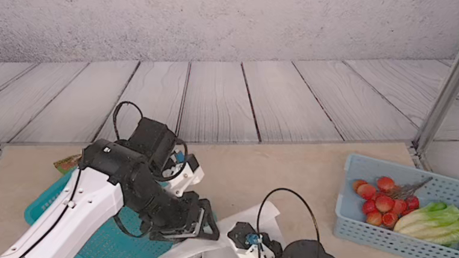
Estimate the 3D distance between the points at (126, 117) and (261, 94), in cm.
35.6
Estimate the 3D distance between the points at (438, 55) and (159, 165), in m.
0.794
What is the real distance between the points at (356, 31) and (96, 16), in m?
0.581
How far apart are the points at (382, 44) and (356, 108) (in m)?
0.192
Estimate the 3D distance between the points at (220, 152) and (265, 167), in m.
0.128
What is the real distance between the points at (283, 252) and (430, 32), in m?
0.726
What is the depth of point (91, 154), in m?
0.586
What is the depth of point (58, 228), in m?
0.511
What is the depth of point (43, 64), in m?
1.086
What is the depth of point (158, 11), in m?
0.989
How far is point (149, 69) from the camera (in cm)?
109.8
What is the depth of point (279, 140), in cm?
127.3
